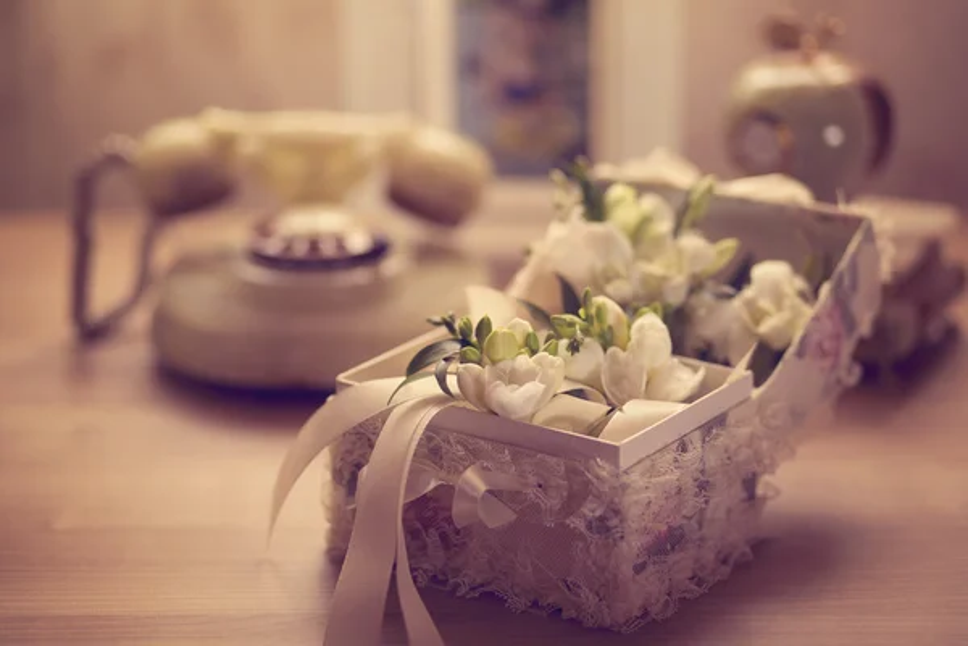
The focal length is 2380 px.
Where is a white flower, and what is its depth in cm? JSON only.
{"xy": [752, 314], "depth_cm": 103.1}
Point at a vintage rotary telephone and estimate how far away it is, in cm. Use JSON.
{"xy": [289, 251], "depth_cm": 125.7}
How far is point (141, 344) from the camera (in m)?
1.322
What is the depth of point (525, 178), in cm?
157.7
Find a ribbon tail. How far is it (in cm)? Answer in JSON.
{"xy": [326, 435], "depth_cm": 95.4}
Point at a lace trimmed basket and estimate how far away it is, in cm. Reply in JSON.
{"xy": [642, 482], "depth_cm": 91.6}
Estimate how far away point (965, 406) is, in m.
1.188
